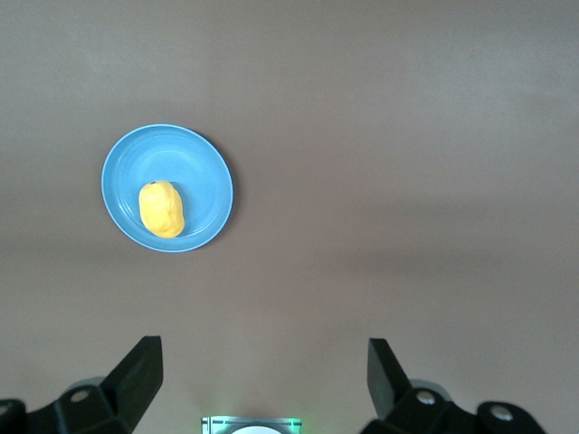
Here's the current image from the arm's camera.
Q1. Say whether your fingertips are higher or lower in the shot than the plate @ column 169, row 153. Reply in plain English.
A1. In the shot, the fingertips appear lower than the plate @ column 169, row 153.

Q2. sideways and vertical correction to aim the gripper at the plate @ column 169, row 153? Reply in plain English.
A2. 172 millimeters to the left and 115 millimeters up.

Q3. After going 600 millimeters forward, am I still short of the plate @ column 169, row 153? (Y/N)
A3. N.

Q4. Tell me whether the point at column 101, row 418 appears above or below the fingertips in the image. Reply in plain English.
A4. The point at column 101, row 418 appears below the fingertips in the image.

